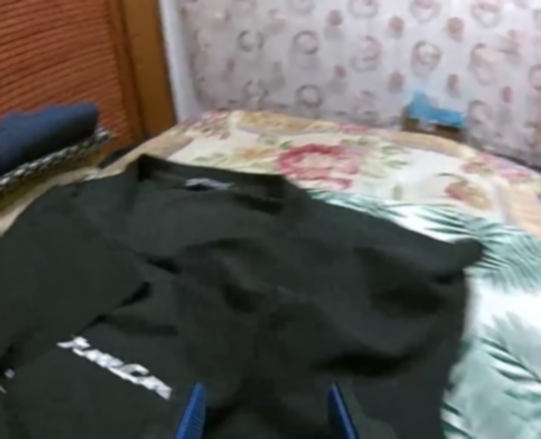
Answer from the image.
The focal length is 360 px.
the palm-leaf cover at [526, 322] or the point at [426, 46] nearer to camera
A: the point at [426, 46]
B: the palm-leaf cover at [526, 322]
B: the palm-leaf cover at [526, 322]
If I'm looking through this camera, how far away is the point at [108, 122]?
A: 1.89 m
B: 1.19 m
B: 1.19 m
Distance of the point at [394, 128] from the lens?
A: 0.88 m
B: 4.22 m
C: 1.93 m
C: 1.93 m
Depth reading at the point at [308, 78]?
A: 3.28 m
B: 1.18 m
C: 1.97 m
C: 1.97 m
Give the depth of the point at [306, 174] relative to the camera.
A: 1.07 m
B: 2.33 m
A: 1.07 m
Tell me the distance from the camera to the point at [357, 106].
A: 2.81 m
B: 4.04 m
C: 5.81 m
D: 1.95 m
D: 1.95 m
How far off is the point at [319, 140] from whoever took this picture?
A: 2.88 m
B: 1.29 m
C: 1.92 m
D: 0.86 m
B: 1.29 m
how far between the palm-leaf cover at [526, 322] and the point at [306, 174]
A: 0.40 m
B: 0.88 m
B: 0.88 m
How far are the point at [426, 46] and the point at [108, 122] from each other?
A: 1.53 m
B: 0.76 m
A: 1.53 m
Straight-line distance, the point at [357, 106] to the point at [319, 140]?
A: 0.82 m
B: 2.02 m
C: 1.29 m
A: 0.82 m
